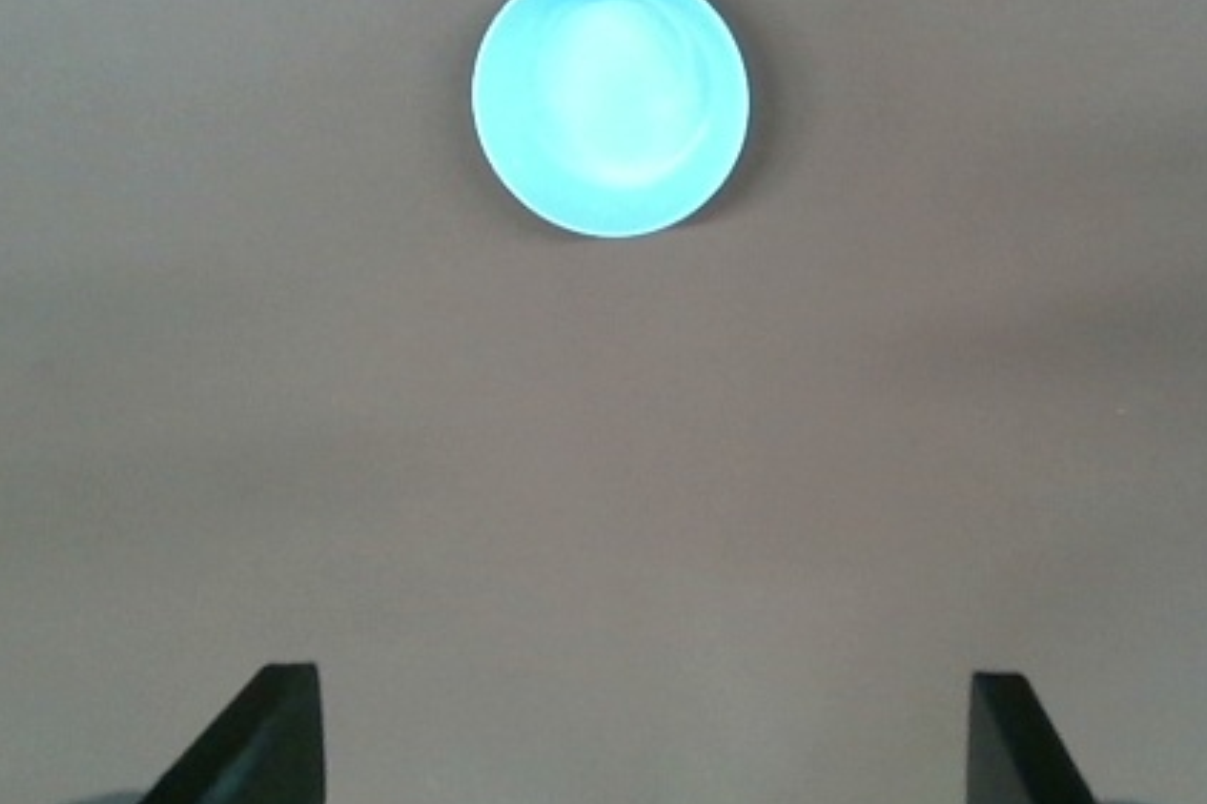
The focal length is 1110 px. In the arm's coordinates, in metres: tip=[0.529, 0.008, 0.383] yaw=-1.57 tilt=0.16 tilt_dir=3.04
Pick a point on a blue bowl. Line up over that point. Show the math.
Blue bowl: at (610, 75)
Going straight down, the gripper lands at: (710, 195)
Gap right in the image ≈ -0.046 m
Gap up in the image ≈ 0.058 m
Image right, in the arm's axes = (cos(yaw), sin(yaw)) = (cos(-1.57), sin(-1.57)) = (0.001, -1.000)
Image up, in the arm's axes = (-sin(yaw), cos(yaw)) = (1.000, 0.001)
Move = gap right · image right + gap up · image up = -0.046 · (0.001, -1.000) + 0.058 · (1.000, 0.001) = (0.058, 0.046) m
New position = tip + move = (0.529, 0.008) + (0.058, 0.046) = (0.587, 0.054) m
Distance to move = √(0.058² + 0.046²) = 0.074 m
Lined up before the move (within 0.02 m)? 0.074 ≥ 0.02, so no
